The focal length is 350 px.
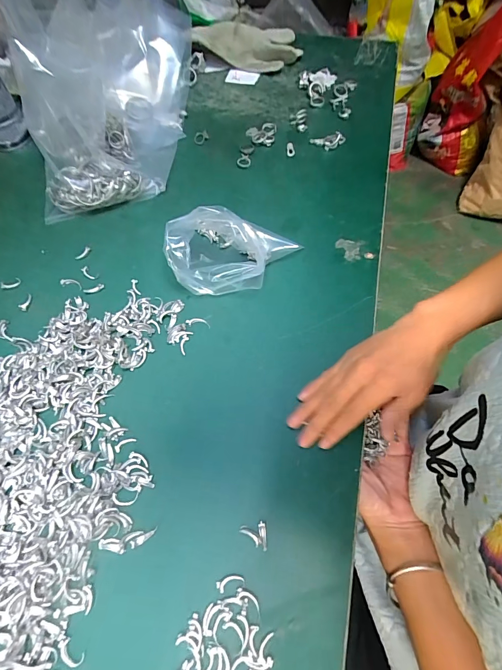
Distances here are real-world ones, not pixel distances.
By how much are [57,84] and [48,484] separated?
0.429 meters

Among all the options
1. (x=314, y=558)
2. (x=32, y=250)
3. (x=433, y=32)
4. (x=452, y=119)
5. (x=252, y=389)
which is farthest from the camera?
(x=452, y=119)

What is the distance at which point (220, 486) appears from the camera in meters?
0.309

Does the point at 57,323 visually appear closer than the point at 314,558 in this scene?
No

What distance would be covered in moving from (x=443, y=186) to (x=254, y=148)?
4.533 ft

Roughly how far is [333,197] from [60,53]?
13.65 inches

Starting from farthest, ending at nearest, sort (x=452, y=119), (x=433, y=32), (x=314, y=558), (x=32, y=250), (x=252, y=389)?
1. (x=452, y=119)
2. (x=433, y=32)
3. (x=32, y=250)
4. (x=252, y=389)
5. (x=314, y=558)

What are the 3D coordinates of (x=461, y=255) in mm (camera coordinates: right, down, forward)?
(789, -298, 1304)

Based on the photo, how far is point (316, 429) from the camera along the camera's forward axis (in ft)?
1.016

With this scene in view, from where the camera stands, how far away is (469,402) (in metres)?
0.217

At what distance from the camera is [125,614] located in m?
0.265

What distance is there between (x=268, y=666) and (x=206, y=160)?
55.0 cm

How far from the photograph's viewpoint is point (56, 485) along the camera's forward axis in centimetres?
30.0

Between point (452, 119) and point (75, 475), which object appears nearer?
point (75, 475)

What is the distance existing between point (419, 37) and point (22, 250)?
1.407 metres

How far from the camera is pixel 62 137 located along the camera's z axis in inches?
17.74

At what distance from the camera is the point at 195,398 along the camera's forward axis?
1.108ft

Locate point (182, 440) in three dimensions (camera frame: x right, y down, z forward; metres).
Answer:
(-0.064, 0.098, 0.321)

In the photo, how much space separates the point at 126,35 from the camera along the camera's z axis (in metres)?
0.518

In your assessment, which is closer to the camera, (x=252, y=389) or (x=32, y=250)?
(x=252, y=389)

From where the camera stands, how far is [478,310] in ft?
1.030

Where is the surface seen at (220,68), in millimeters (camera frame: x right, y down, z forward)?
(-52, -459, 598)

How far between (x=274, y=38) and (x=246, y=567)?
76.8cm
